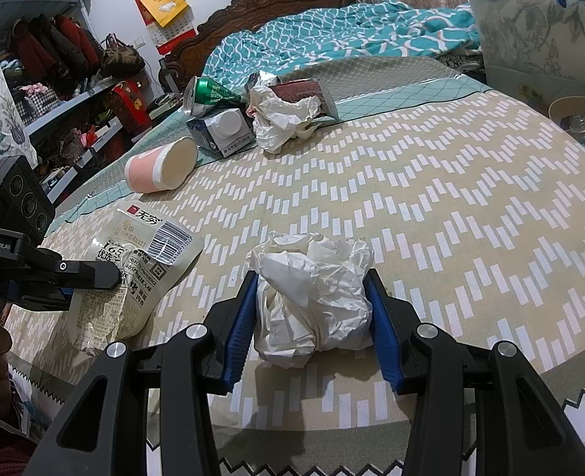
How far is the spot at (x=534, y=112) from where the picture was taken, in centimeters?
16.7
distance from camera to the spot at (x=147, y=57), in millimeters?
1803
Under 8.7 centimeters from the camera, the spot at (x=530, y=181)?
no
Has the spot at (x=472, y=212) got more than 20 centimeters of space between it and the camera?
no
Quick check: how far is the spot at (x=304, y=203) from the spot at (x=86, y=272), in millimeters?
158
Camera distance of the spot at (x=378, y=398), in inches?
3.6
